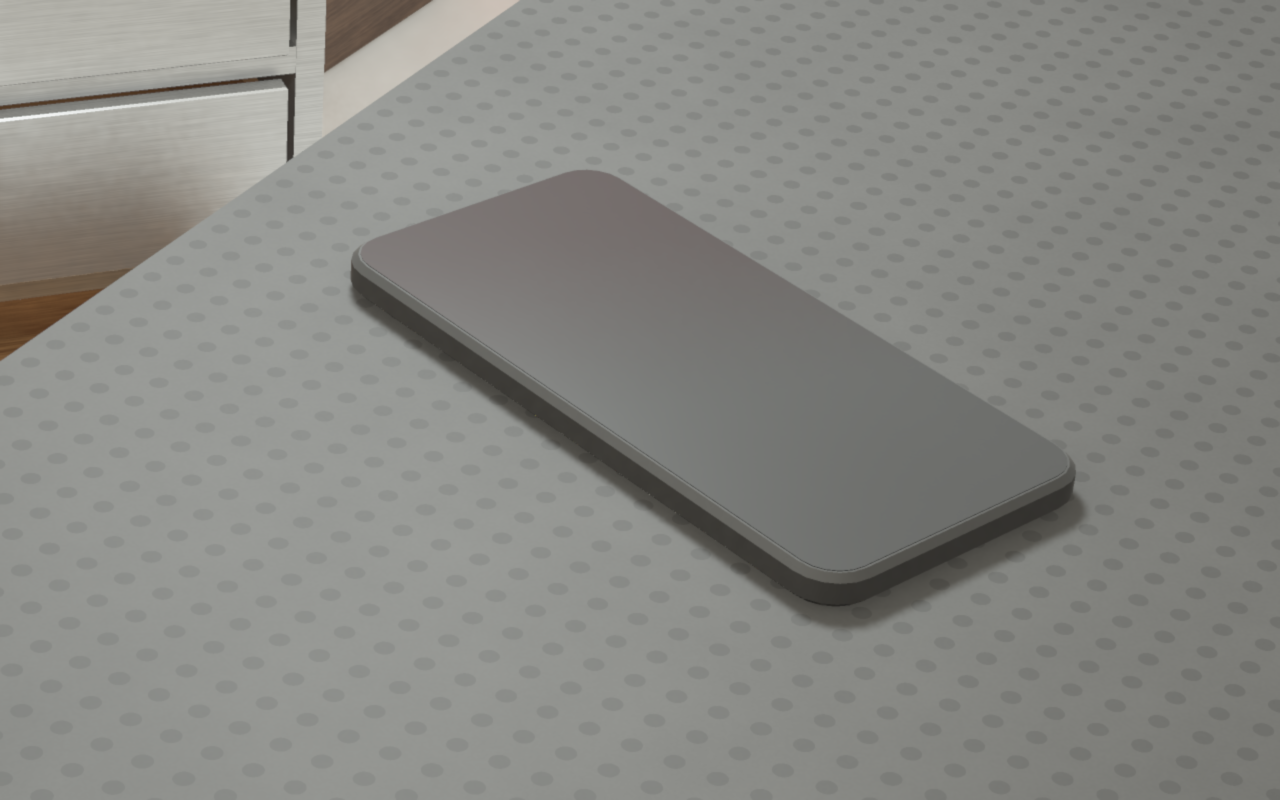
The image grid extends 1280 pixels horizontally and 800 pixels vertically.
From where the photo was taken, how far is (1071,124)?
84.3 centimetres

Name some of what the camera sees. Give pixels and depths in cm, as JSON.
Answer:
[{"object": "phone", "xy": [716, 384], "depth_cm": 70.9}]

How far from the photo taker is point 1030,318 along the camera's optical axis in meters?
0.759

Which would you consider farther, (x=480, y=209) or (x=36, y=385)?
(x=480, y=209)

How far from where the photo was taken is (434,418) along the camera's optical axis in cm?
70.5

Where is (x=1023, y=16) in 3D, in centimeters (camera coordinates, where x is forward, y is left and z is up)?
(89.4, -10.1, 10.1)

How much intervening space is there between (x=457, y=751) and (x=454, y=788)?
0.42 inches

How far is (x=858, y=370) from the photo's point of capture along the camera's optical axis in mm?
718

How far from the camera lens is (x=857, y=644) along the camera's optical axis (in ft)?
2.127

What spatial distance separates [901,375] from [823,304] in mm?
32

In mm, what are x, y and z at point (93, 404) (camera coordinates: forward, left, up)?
(699, 113, -1)

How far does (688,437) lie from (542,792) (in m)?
0.111

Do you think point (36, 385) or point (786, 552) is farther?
point (36, 385)

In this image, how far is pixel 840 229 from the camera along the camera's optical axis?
0.788m

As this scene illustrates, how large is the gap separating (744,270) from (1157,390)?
94mm

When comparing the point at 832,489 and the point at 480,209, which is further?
the point at 480,209

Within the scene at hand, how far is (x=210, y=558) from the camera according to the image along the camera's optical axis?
0.656 m

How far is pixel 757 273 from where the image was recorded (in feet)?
2.462
